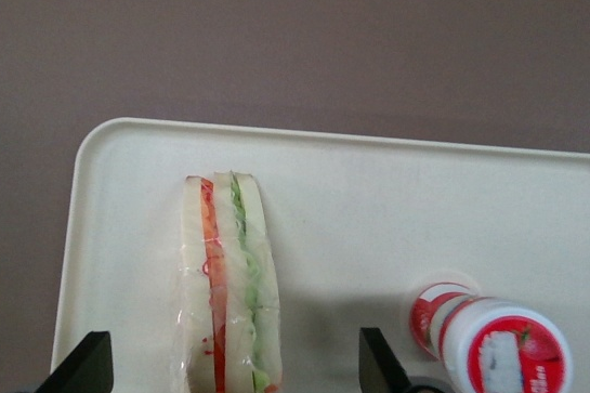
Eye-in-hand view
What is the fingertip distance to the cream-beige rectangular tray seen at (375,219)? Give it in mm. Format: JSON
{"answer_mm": 155}

